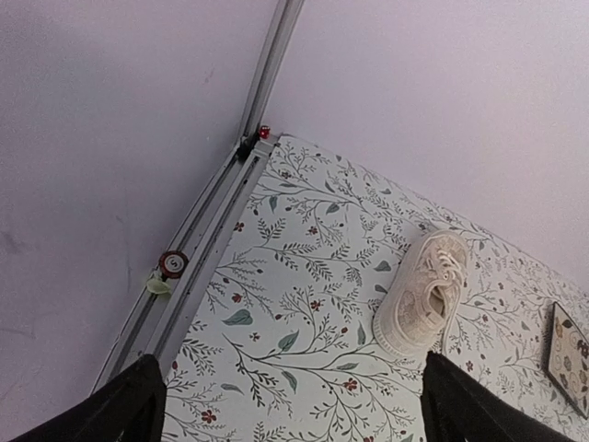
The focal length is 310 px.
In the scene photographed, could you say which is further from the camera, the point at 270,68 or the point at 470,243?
the point at 470,243

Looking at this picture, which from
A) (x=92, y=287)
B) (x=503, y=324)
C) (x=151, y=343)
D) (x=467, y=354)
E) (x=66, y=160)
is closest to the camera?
(x=66, y=160)

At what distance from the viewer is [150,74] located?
0.179 metres

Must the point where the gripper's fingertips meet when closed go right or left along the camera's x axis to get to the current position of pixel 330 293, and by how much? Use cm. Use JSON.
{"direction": "right", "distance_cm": 4.9}

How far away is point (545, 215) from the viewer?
53.5 cm

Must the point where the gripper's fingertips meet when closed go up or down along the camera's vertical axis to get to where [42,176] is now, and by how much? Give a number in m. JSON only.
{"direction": "up", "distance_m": 0.072}

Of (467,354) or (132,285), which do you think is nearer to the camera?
(132,285)

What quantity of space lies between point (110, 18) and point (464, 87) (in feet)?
1.604

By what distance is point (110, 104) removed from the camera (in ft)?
0.503

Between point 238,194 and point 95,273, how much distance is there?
0.874 feet

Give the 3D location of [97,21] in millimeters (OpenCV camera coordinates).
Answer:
(-91, -91, 108)

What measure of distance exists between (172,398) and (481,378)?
43.0 centimetres

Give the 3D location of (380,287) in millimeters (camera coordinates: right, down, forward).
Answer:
(125, 100, 423)

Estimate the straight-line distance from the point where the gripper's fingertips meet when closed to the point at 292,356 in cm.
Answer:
25.4

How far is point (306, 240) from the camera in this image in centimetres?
43.3

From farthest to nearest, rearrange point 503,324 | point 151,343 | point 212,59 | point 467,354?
1. point 503,324
2. point 467,354
3. point 151,343
4. point 212,59

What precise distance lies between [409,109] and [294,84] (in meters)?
0.198

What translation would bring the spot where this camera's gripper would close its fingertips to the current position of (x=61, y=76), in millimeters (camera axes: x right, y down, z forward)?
(-104, -115, 11)

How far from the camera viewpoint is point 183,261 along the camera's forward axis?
1.269 ft

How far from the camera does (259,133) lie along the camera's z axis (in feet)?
1.824

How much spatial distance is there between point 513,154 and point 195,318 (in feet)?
1.905

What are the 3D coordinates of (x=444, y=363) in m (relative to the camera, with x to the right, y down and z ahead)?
(0.047, 0.045, 0.082)

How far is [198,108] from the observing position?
30.1cm

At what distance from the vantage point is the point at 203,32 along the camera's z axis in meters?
0.219

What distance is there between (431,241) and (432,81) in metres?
0.253

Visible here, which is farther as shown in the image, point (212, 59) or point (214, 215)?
point (214, 215)

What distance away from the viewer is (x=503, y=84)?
39.4 centimetres
